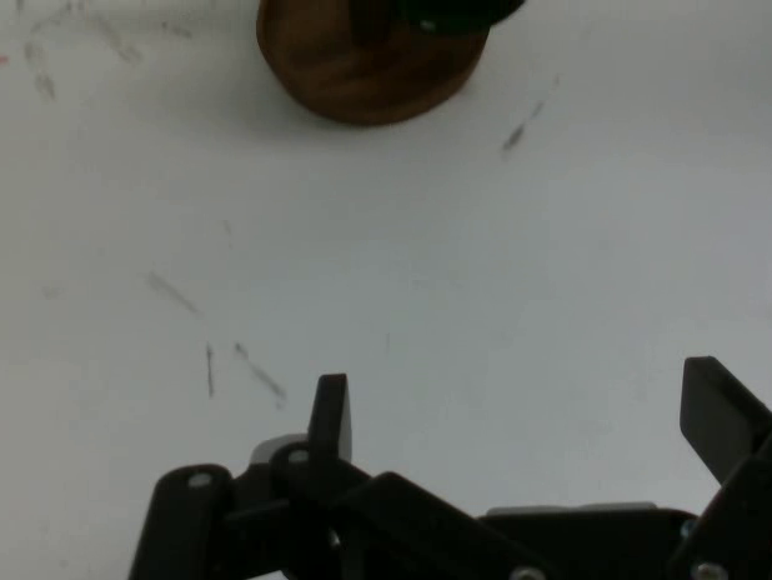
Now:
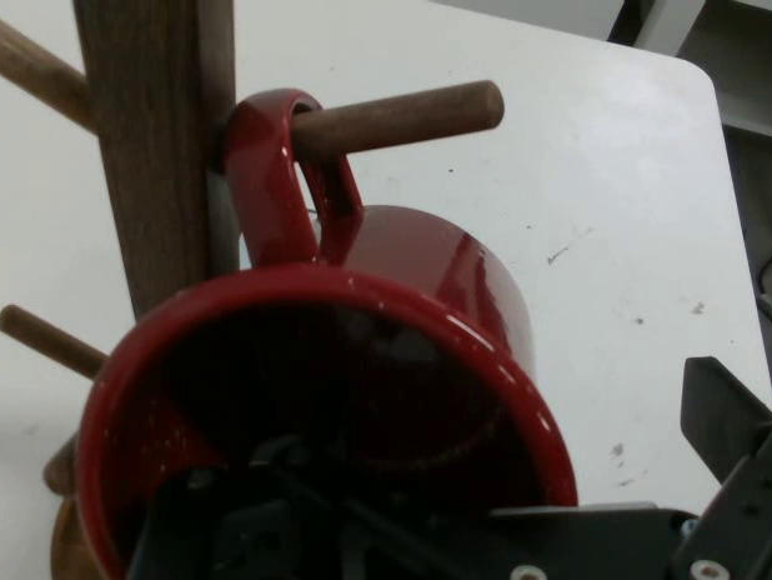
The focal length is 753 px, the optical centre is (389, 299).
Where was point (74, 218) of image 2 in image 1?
out of view
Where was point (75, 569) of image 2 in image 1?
[283, 63]
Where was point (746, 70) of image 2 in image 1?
out of view
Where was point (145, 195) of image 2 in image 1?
out of view
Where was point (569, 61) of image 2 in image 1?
out of view
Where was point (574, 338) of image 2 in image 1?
out of view
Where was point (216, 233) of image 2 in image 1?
out of view
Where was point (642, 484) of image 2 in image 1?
out of view
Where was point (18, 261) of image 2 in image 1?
out of view
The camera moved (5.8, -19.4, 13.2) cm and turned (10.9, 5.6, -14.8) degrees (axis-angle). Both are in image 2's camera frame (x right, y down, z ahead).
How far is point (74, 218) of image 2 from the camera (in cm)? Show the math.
Same point in image 1: out of view, so can't triangulate
Depth by eye ≈ 46.6 cm
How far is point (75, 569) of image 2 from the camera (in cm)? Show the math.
Same point in image 1: (283, 63)
Lens distortion: small
With the camera's turn undone = (283, 63) rotated by (-10.9, -5.6, 14.8) degrees = (258, 182)
Disparity in y = 182 - 569 = -387 px
Pixels from centre = 182 - 299 = -117 px
Depth = (focal length × move down - pixels from centre × move ahead) / disparity = (753 × (-19.4) - (-117) × 13.2) / (-387) = (-14608.2 - (-1544.4)) / (-387) = -13063.8 / (-387) = 33.8 cm
